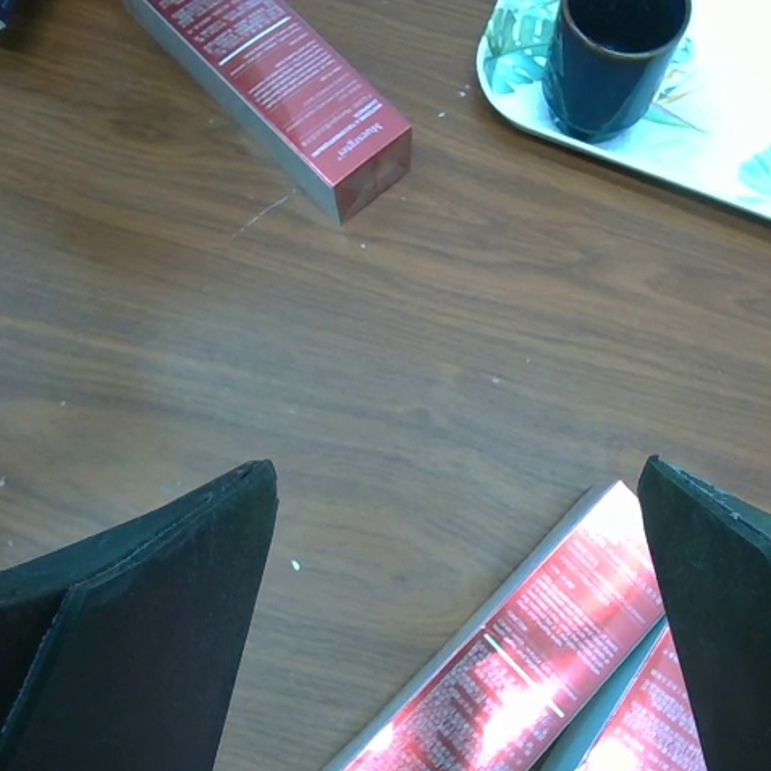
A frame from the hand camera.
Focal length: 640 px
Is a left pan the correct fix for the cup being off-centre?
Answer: no
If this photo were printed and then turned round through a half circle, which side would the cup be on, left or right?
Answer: left
